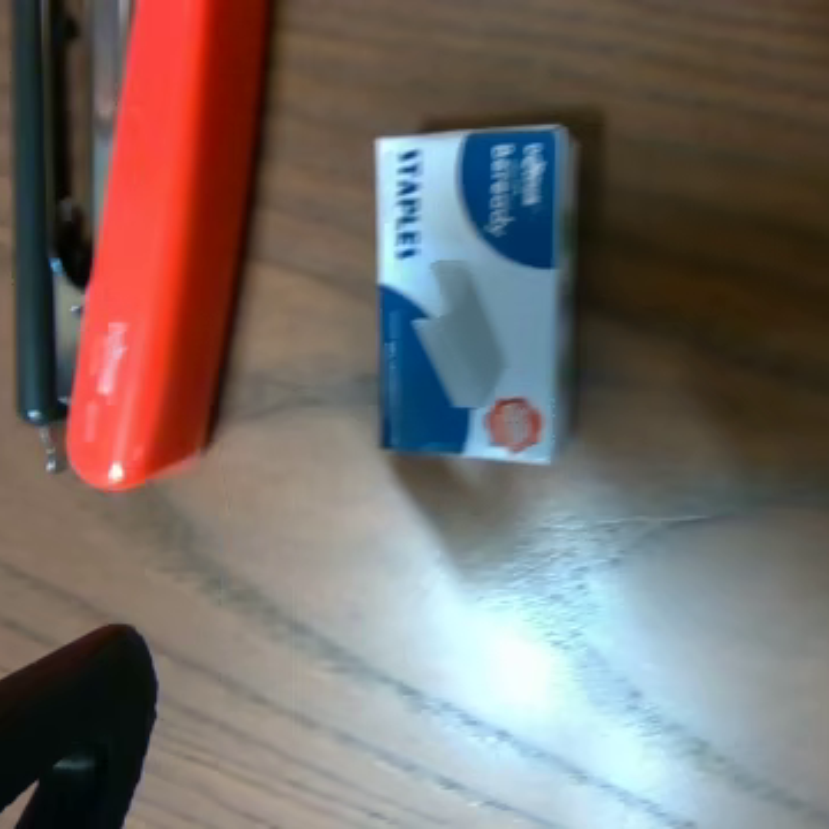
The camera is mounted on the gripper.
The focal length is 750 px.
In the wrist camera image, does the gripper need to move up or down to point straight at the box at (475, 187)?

up

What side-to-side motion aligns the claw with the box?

0.2 inches left

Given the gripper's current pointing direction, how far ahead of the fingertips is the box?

~1.8 inches

